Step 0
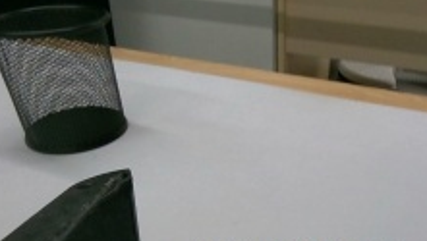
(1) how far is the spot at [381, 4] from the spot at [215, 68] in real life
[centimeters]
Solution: 94.9 centimetres
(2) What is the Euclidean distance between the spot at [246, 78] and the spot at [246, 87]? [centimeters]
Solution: 8.6 centimetres
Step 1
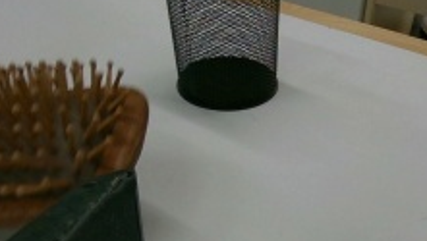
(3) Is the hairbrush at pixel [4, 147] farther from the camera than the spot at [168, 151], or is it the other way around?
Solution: The spot at [168, 151]
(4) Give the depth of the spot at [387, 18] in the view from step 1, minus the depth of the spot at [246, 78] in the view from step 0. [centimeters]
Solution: 101.6 centimetres
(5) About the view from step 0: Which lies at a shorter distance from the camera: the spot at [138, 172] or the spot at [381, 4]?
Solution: The spot at [138, 172]
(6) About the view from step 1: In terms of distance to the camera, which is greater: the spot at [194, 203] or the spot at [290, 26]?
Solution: The spot at [290, 26]
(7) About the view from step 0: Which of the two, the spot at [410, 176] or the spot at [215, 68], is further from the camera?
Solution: The spot at [215, 68]
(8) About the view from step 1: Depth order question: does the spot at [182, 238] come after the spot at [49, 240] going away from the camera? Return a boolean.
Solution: True
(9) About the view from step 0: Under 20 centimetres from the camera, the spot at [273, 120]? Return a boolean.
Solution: False
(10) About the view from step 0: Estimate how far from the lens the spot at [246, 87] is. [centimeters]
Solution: 46.6 centimetres
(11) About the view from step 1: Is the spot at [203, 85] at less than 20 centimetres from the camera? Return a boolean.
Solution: False
